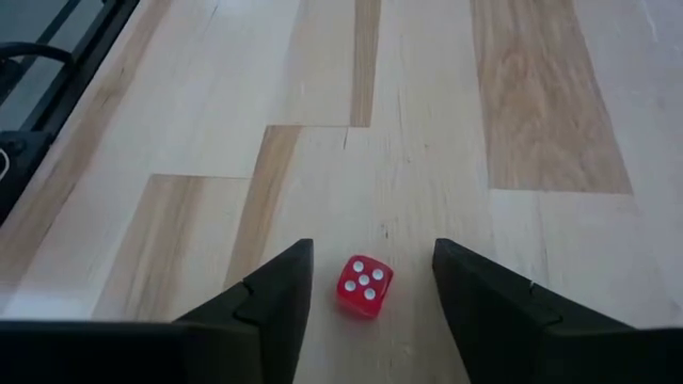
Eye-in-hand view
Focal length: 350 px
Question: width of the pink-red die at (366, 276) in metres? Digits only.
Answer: 0.014

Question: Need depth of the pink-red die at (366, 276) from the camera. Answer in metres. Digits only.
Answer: 0.105

